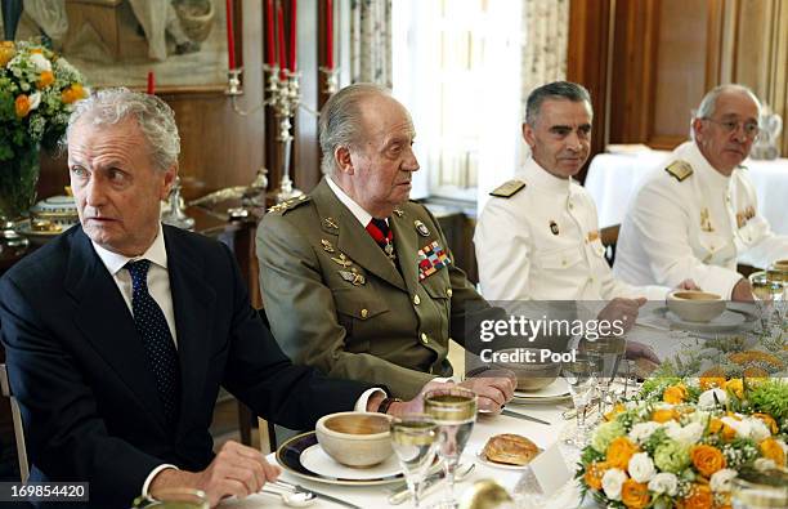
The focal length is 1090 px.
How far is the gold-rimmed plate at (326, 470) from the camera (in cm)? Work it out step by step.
Opposite edges: (279, 446), (400, 482)
True size parallel to the image plane: about 20.3 cm
Size in the image = sqrt((400 - 279)^2 + (482 - 446)^2) = 126 px
Depth = focal length * true size / size in the image = 1090 * 20.3 / 126 = 175.6 cm
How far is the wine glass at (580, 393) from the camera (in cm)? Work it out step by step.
Opposite edges: (572, 357), (585, 441)
True size parallel to the image plane: about 14.6 cm
Size in the image = sqrt((585 - 572)^2 + (441 - 357)^2) = 85 px
Depth = focal length * true size / size in the image = 1090 * 14.6 / 85 = 187.2 cm
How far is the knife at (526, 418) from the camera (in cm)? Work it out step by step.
Opposite edges: (501, 411), (550, 423)
True size parallel to the image plane: about 9.8 cm
Size in the image = sqrt((550 - 501)^2 + (423 - 411)^2) = 50 px
Depth = focal length * true size / size in the image = 1090 * 9.8 / 50 = 213.6 cm
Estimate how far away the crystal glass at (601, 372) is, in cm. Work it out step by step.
Opposite edges: (613, 336), (601, 410)
True size parallel to the image plane: about 13.0 cm
Size in the image = sqrt((613 - 601)^2 + (410 - 336)^2) = 75 px
Depth = focal length * true size / size in the image = 1090 * 13.0 / 75 = 188.9 cm
